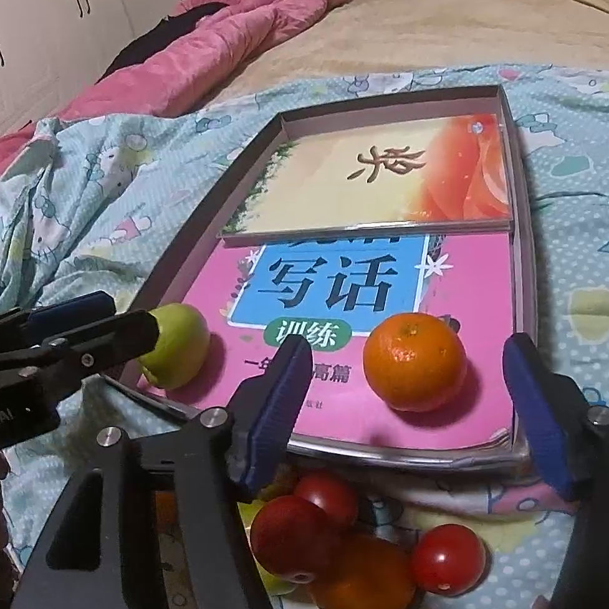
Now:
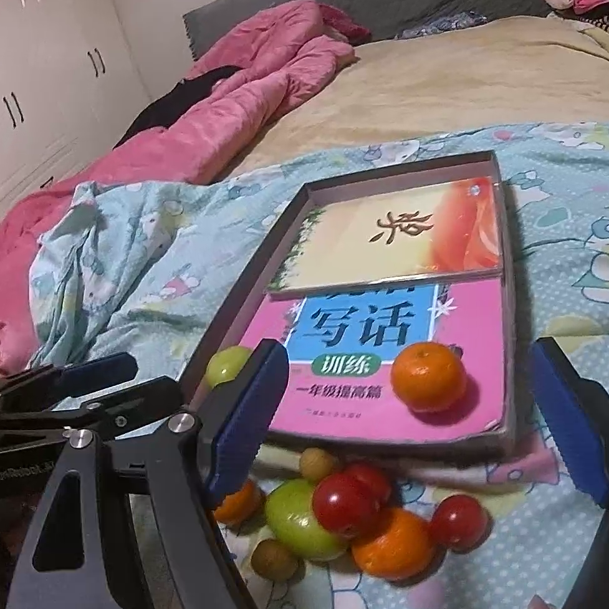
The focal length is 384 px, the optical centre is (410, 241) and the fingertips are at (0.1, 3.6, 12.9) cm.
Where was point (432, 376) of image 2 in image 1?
[420, 362]
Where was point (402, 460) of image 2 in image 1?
[376, 474]
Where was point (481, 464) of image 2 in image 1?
[482, 487]
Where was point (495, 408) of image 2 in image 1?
[504, 411]
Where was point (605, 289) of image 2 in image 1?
out of view
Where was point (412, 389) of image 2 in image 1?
[392, 380]
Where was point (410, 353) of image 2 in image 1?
[393, 327]
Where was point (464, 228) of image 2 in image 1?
[463, 169]
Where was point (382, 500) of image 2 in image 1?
[346, 525]
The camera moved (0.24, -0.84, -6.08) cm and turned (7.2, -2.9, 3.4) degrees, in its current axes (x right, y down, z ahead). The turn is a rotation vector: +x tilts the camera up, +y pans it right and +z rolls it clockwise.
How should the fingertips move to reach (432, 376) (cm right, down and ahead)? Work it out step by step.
Match in image 1: (420, 362)
Lens distortion: small
With the camera's turn undone = (420, 362) rotated by (-7.2, 2.9, -3.4) degrees = (450, 417)
Disparity in y = 417 - 376 = 41 px
Pixels from centre = 417 - 241 = 176 px
Depth = (focal length · move down - pixels from centre · move ahead) / disparity = (384 · (-0.84) - 176 · (-6.08)) / 41 = (-322.56 - (-1070.08)) / 41 = 747.52 / 41 = 18.2 cm
Right of the camera ≈ 1.1 cm
Down from the camera ≈ 6.7 cm
From the fingertips = (right, down, depth) - fingertips = (1.1, 6.7, 18.2) - (0.1, 3.6, 12.9) = (1.0, 3.1, 5.3) cm
Between the fingers? no
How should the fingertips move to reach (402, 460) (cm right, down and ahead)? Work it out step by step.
Match in image 1: (376, 474)
Lens distortion: noticeable, but triangulation still works here
With the camera's turn undone = (376, 474) rotated by (-7.2, 2.9, -3.4) degrees = (410, 546)
Disparity in y = 546 - 460 = 86 px
Pixels from centre = 546 - 241 = 305 px
Depth = (focal length · move down - pixels from centre · move ahead) / disparity = (384 · (-0.84) - 305 · (-6.08)) / 86 = (-322.56 - (-1854.4)) / 86 = 1531.84 / 86 = 17.8 cm
Right of the camera ≈ -0.4 cm
Down from the camera ≈ 11.5 cm
From the fingertips = (right, down, depth) - fingertips = (-0.4, 11.5, 17.8) - (0.1, 3.6, 12.9) = (-0.5, 7.9, 4.9) cm
Between the fingers? no
